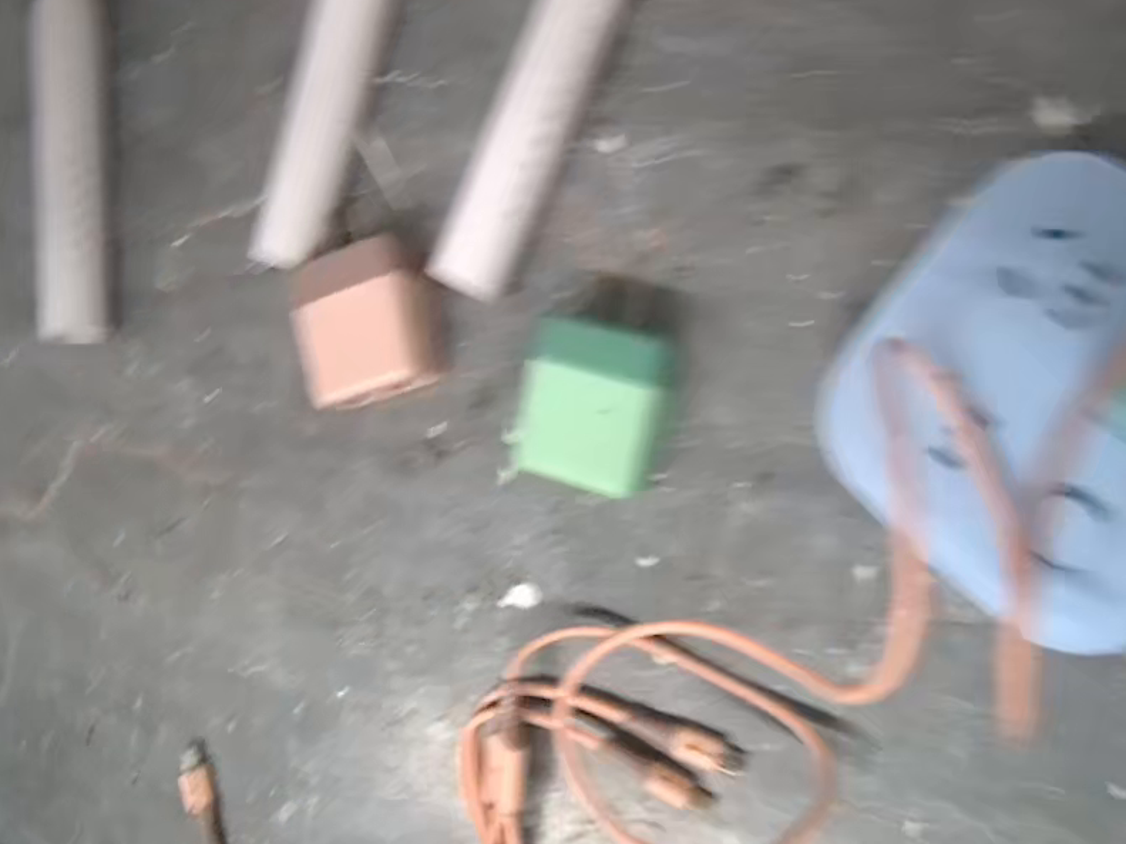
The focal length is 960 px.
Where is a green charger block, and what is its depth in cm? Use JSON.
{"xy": [585, 423], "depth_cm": 28.0}
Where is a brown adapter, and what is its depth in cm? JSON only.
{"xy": [367, 335], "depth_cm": 30.8}
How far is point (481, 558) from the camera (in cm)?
32.4
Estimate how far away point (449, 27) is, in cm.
32.7
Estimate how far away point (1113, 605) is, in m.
0.227
